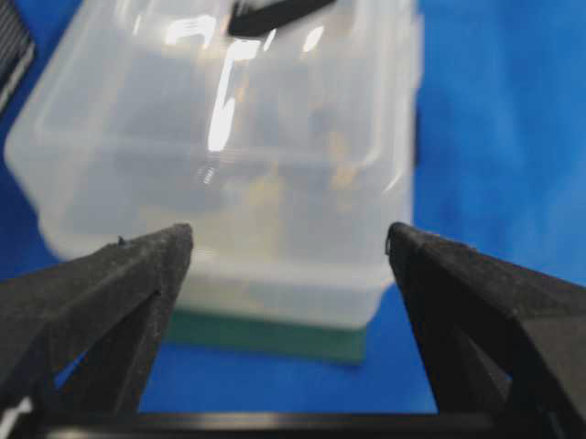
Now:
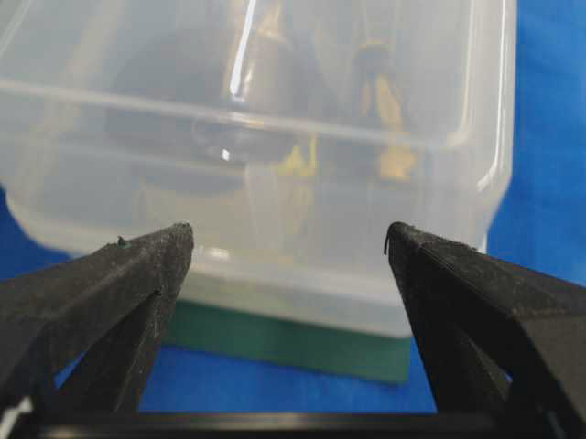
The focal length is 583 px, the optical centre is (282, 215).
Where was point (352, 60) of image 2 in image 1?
[308, 118]
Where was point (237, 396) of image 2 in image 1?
[221, 382]
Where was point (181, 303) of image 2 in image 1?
[173, 311]
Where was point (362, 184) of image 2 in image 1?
[318, 213]
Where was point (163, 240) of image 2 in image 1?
on the gripper
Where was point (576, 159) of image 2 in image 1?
[490, 188]
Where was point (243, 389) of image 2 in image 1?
[226, 376]
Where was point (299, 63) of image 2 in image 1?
[266, 121]
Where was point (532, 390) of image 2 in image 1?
on the gripper
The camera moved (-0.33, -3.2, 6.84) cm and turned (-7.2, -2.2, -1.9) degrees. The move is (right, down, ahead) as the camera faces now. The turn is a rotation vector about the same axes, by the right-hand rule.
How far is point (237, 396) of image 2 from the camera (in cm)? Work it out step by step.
Match in image 1: (221, 382)
Lens distortion: small
Without the rotation = (221, 382) rotated by (7.2, 2.2, 1.9) degrees = (241, 303)
Shift in y = 303 - 396 = -93 px
Pixels from centre = 303 - 215 = 88 px
Depth = (focal length * move down - pixels from centre * move ahead) / shift = (583 * (-3.2) - 88 * 6.84) / (-93) = (-1865.6 - 601.92) / (-93) = -2467.52 / (-93) = 26.5 cm
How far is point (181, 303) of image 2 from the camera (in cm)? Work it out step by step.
Match in image 1: (173, 311)
Lens distortion: small
Without the rotation = (173, 311) rotated by (7.2, 2.2, 1.9) degrees = (195, 233)
Shift in y = 233 - 303 = -70 px
Pixels from centre = 233 - 215 = 18 px
Depth = (focal length * move down - pixels from centre * move ahead) / shift = (583 * (-3.2) - 18 * 6.84) / (-70) = (-1865.6 - 123.12) / (-70) = -1988.72 / (-70) = 28.4 cm
